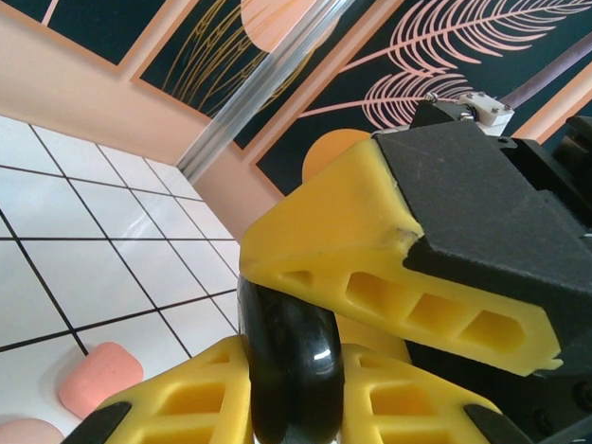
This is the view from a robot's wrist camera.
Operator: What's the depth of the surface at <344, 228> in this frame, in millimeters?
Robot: 69 mm
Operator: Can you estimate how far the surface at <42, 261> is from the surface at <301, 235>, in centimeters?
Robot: 33.3 cm
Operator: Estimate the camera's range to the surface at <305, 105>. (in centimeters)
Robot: 74.2 cm
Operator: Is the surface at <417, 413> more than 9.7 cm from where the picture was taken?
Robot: Nope
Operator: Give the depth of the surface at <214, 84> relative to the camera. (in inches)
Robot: 27.3 in
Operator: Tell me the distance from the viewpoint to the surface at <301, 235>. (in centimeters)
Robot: 7.5 cm
